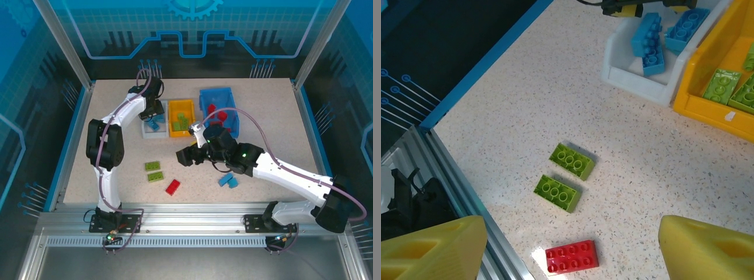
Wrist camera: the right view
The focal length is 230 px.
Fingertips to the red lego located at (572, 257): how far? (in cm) About 22.1 centimetres
